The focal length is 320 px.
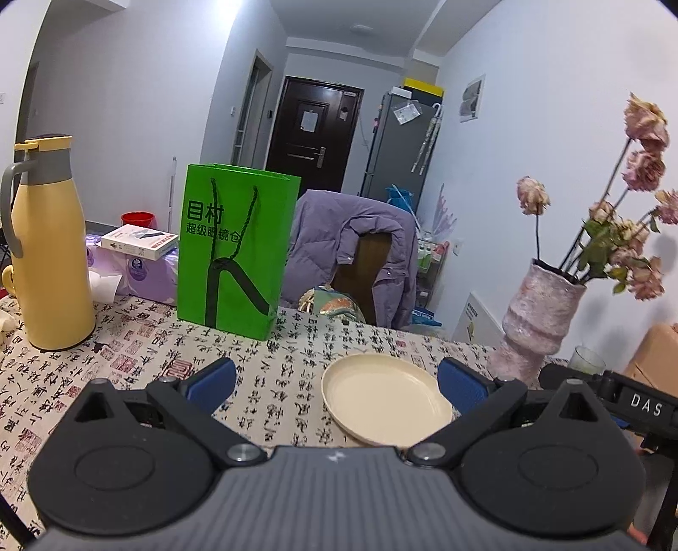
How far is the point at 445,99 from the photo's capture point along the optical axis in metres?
2.597

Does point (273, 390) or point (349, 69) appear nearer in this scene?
point (273, 390)

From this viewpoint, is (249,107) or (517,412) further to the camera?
(249,107)

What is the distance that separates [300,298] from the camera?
117.5 centimetres

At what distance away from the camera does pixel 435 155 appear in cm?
272.9

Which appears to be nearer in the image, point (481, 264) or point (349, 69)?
point (481, 264)

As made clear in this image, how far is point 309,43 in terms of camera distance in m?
3.659

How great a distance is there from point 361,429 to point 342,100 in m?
4.859

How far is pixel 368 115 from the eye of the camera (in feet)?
14.181

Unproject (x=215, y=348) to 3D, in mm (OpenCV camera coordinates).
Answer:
(-196, 107, 477)

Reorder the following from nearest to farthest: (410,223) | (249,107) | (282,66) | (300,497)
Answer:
(300,497) < (410,223) < (249,107) < (282,66)

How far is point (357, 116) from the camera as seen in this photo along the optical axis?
14.237 feet

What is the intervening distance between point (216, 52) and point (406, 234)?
240.3 centimetres

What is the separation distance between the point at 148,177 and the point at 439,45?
10.790 feet

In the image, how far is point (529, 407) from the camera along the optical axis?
0.255 feet

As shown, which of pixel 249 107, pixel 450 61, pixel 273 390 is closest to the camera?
pixel 273 390

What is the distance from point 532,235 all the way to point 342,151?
394.1cm

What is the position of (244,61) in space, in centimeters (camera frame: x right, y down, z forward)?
(-96.0, -228.9, 260.0)

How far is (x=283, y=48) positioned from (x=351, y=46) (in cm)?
97.7

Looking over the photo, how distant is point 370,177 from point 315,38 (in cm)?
262.1

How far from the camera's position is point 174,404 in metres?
0.073

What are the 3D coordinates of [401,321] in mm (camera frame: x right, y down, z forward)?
(269, 163, 1307)

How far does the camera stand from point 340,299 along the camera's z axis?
1040 millimetres
